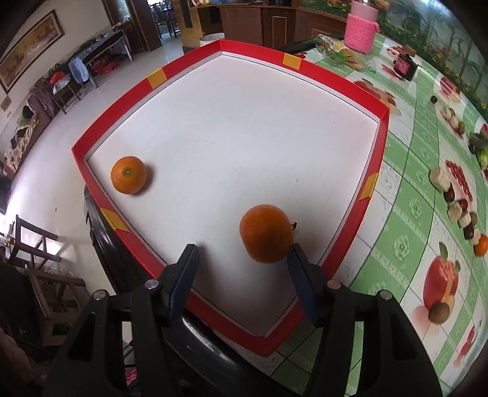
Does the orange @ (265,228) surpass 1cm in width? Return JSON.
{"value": true}
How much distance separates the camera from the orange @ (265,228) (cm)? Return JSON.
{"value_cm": 9.6}
